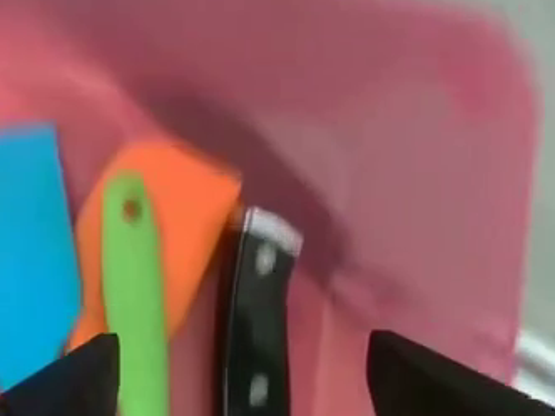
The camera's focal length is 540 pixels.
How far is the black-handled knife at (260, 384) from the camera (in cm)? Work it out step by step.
Actual size ≈ 2.2 cm
Opposite edges: (219, 382), (288, 386)
Apparent size = √((288 − 219)² + (386 − 382)²) = 69 px
Depth = focal length × actual size ÷ apparent size = 540 × 2.2 ÷ 69 = 17.2 cm
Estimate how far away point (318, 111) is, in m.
0.18
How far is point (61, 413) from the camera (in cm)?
7.1
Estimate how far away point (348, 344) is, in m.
0.18
